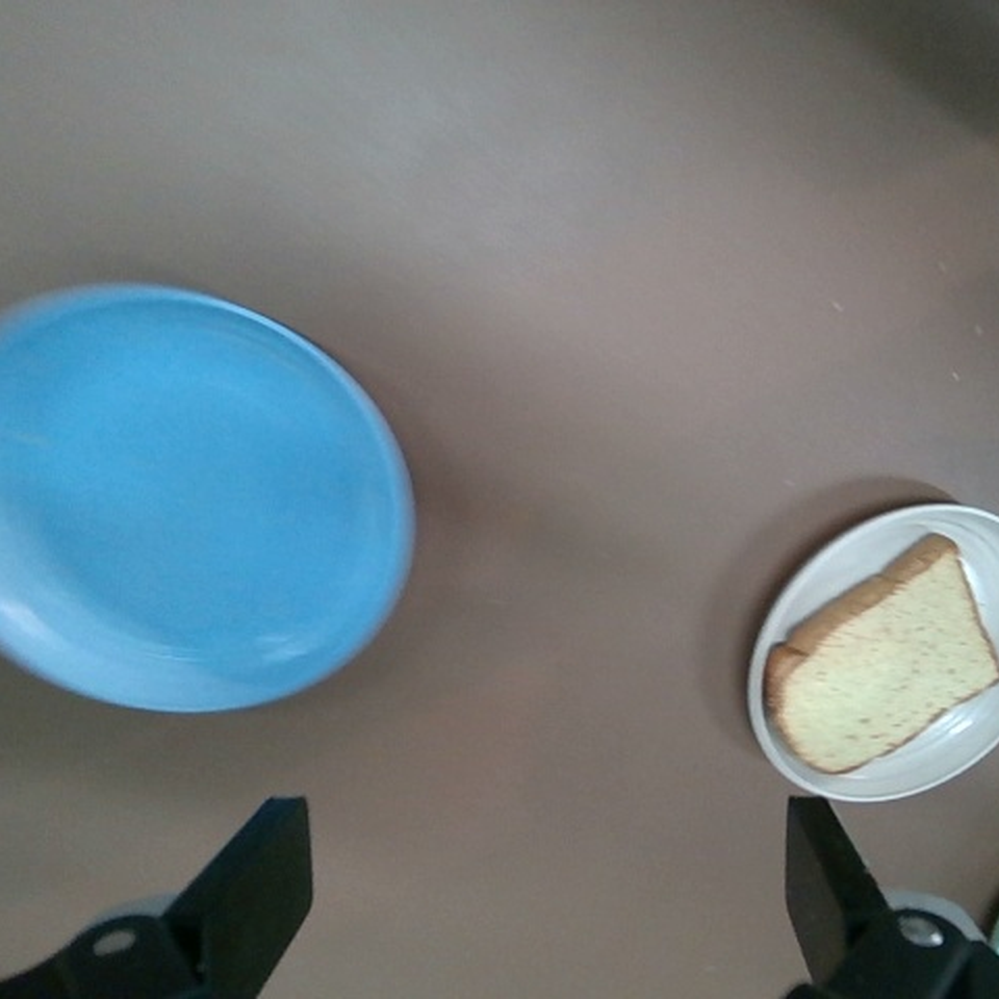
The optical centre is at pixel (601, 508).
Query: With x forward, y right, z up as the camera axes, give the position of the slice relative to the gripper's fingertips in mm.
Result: 316, 187, -23
